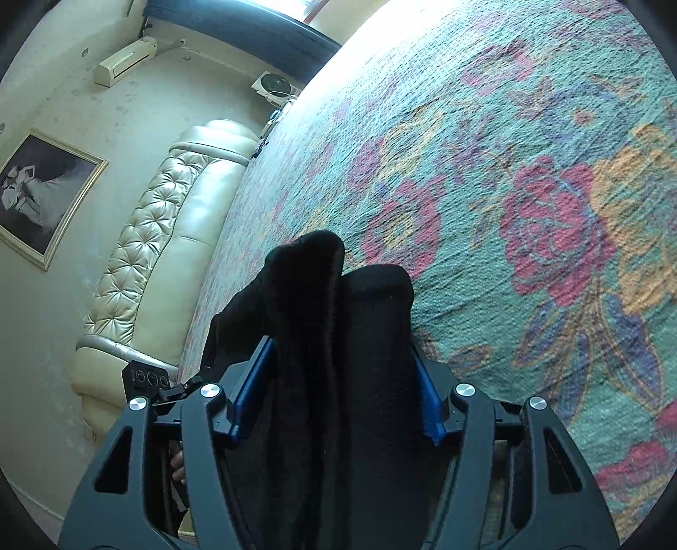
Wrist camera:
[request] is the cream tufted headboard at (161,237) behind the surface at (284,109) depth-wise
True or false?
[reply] false
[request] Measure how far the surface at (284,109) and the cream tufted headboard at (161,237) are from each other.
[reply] around 1274 millimetres
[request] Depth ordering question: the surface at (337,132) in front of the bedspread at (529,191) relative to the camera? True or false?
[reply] false
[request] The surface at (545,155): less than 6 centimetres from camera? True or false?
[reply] false
